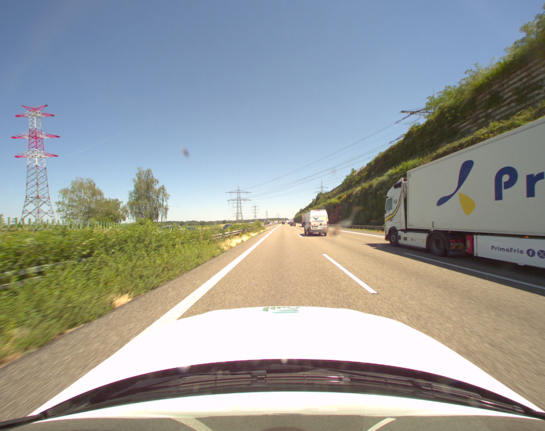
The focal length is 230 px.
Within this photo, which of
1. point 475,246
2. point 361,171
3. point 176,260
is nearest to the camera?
point 176,260

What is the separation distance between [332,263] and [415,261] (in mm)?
2996

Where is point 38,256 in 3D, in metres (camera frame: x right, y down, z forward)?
(-4.36, 0.75, 4.38)

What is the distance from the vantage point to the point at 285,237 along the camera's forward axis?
2287cm

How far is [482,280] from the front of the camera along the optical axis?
531 centimetres

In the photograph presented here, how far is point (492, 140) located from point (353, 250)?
6.62 metres

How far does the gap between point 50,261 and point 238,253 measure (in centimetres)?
707

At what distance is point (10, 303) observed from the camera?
3516mm

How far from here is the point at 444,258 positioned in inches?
337

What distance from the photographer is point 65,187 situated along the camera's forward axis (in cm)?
4202

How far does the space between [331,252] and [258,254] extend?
3504 mm

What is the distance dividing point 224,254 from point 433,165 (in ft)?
32.9

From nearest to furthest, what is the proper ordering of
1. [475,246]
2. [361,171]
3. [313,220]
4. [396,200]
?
[475,246], [396,200], [313,220], [361,171]

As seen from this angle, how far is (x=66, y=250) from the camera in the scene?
4.82 m

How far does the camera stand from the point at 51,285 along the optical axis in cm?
414

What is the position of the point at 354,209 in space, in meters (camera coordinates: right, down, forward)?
(18.54, -1.40, 51.36)

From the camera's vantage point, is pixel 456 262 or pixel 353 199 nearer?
pixel 456 262

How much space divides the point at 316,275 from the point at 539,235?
6.24m

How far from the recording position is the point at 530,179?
584 cm

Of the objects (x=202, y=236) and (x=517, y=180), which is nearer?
(x=517, y=180)

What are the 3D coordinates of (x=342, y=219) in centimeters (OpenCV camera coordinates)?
(1890, 114, 6082)

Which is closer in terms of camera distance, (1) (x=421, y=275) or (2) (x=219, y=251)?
(1) (x=421, y=275)

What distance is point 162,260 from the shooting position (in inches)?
255
